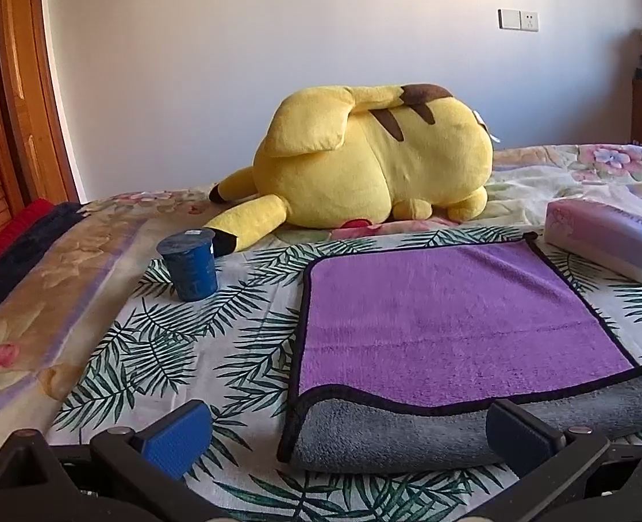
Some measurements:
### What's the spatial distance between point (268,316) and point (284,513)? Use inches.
8.8in

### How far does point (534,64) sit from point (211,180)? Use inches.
54.5in

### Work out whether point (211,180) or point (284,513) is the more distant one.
point (211,180)

